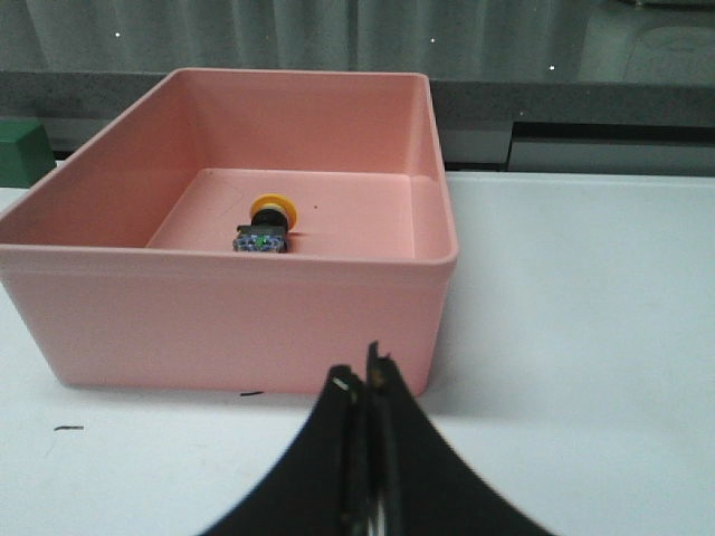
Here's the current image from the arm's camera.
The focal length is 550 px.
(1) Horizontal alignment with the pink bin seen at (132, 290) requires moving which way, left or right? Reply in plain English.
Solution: With respect to the fingers, the pink bin seen at (132, 290) is located on the left.
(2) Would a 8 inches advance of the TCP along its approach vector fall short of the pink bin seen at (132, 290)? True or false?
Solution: False.
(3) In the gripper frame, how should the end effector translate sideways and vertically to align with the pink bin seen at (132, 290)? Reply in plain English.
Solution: To center the pink bin seen at (132, 290) on the tool axis, the gripper moves 4.5 inches to the left and 1.7 inches down.
